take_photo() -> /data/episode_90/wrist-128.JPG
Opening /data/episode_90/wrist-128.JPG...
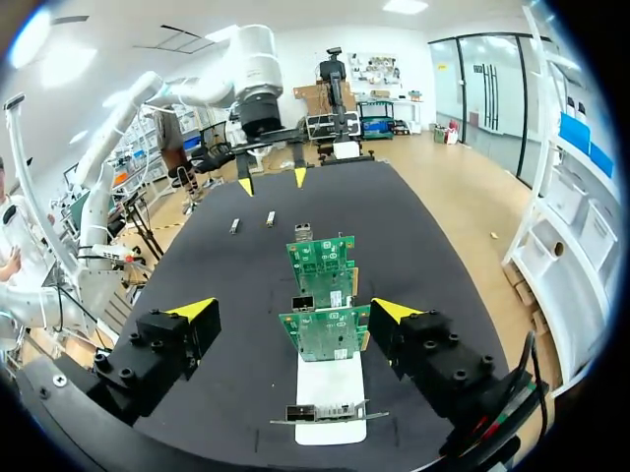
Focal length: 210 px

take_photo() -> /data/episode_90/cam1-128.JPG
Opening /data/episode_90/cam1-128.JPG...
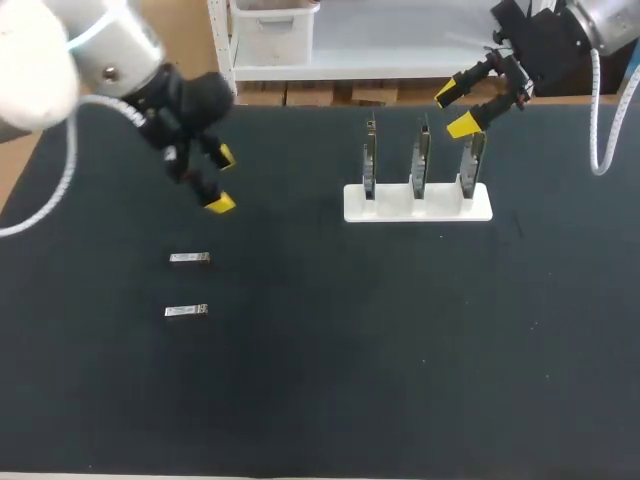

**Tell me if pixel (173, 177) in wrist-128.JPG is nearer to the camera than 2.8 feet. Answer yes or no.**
No

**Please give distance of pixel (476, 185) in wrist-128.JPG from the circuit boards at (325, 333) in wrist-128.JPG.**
Roughly 8.4 feet

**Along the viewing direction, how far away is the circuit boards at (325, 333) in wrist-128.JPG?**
Roughly 0.5 feet

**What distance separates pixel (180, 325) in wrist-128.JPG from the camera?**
Roughly 0.2 feet

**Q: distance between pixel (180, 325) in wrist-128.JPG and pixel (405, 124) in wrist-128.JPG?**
Roughly 14.2 feet

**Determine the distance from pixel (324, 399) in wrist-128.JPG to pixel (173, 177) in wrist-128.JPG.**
Roughly 8.7 feet

